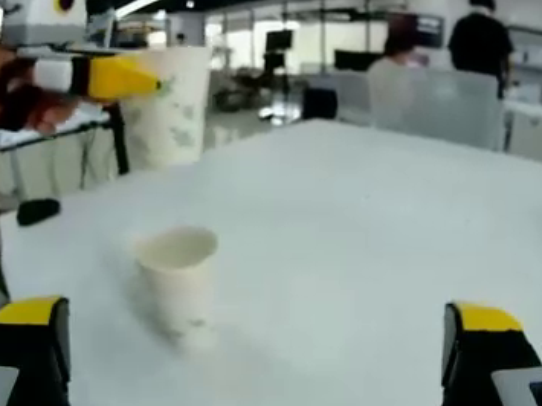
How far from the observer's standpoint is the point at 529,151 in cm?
200.4

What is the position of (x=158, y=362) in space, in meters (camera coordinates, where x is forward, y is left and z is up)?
(0.266, 0.103, -0.154)

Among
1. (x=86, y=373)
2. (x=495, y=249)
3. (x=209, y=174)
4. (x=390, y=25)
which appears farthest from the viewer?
(x=390, y=25)

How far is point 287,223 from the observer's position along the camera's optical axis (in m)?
0.522

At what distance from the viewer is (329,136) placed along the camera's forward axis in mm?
1058

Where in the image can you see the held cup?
[176,104]

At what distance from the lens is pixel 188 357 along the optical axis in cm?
27.5

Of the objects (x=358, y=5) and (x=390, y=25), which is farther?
(x=358, y=5)

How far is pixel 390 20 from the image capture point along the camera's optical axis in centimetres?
253.1

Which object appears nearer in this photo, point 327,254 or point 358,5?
point 327,254

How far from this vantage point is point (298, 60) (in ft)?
17.889

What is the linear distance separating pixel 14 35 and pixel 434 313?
0.489 meters

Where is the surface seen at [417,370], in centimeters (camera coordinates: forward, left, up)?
(25.0, -13.7, -15.9)

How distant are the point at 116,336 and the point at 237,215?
30.0 centimetres

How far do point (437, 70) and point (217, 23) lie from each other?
5.060 m

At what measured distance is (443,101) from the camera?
100.1 centimetres

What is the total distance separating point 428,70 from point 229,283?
105.6 cm

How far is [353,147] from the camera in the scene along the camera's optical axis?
3.056ft
